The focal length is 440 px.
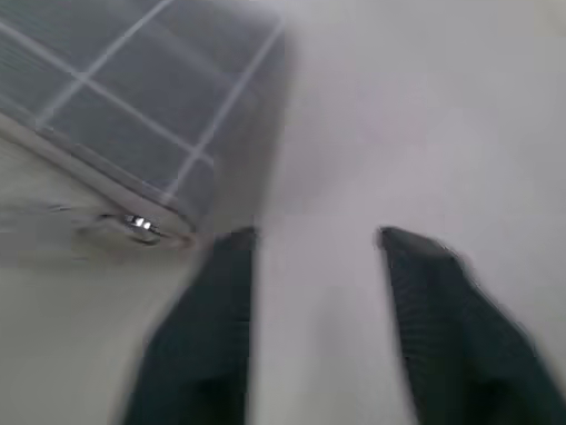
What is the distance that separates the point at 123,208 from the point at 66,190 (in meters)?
0.022

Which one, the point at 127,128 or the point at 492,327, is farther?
the point at 127,128

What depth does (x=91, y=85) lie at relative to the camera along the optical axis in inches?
5.71

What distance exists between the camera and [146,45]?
16.3 centimetres

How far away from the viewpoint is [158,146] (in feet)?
0.471

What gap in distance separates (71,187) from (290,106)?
10.0 cm

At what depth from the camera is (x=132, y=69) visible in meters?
0.155

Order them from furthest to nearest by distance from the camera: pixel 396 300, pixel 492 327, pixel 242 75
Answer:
pixel 242 75 → pixel 396 300 → pixel 492 327

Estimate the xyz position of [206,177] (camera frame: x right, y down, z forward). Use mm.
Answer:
(-26, -12, 150)

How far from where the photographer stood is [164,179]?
5.48 inches

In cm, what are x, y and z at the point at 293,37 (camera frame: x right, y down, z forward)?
(0.5, -8.7, 21.4)

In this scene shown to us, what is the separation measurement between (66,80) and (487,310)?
140 mm

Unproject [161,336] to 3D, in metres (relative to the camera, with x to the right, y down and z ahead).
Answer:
(-0.018, 0.018, 0.065)

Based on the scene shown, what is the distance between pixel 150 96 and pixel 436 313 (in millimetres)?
123

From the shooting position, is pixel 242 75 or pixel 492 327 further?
pixel 242 75

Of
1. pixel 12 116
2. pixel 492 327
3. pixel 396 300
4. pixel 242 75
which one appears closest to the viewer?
pixel 492 327

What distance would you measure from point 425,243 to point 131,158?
95mm

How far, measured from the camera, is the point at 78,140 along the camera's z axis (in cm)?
13.5

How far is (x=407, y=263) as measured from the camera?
0.266ft

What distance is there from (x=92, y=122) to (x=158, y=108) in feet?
0.075

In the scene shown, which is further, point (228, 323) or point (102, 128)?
point (102, 128)

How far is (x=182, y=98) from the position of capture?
15.7 centimetres

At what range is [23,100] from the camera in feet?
0.440
